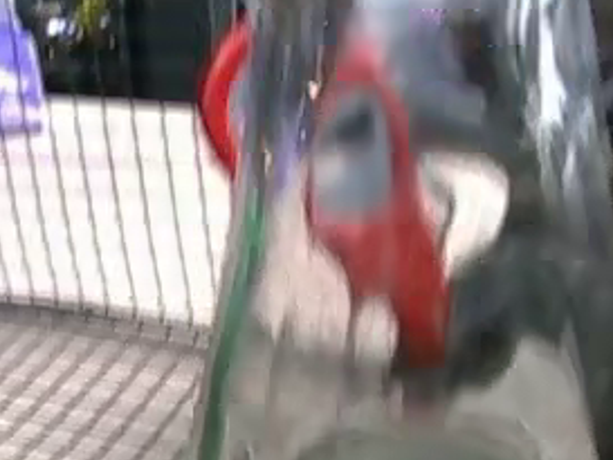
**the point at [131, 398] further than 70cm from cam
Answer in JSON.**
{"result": false}

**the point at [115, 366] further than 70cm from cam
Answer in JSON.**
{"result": false}

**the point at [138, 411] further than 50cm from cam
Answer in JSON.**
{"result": false}

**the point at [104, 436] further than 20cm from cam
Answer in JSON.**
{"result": true}

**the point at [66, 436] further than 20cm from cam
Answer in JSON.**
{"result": true}

